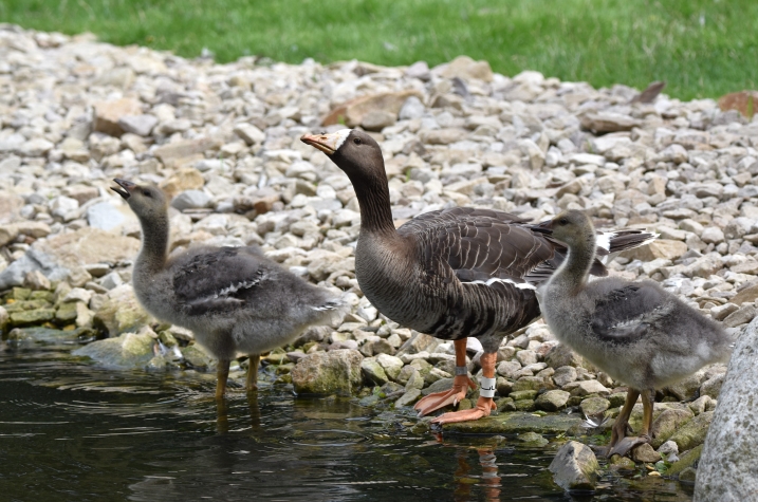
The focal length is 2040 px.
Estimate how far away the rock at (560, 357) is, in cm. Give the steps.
Edges: (544, 359), (582, 359)
Real size ≈ 27.8 cm
Size in pixels = 582 - 544 = 38 px
Distance = focal length · real size / size in pixels = 2040 · 27.8 / 38 = 1492.4 cm
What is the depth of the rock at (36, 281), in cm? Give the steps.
Edges: (24, 282), (50, 282)
Real size ≈ 26.5 cm
Size in pixels = 50 - 24 = 26 px
Distance = focal length · real size / size in pixels = 2040 · 26.5 / 26 = 2079.2 cm
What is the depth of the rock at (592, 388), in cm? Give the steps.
Edges: (569, 391), (609, 389)
Real size ≈ 28.1 cm
Size in pixels = √((609 - 569)² + (391 - 389)²) = 40 px
Distance = focal length · real size / size in pixels = 2040 · 28.1 / 40 = 1433.1 cm
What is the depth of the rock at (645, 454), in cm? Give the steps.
Edges: (630, 453), (659, 453)
Real size ≈ 17.7 cm
Size in pixels = 659 - 630 = 29 px
Distance = focal length · real size / size in pixels = 2040 · 17.7 / 29 = 1245.1 cm
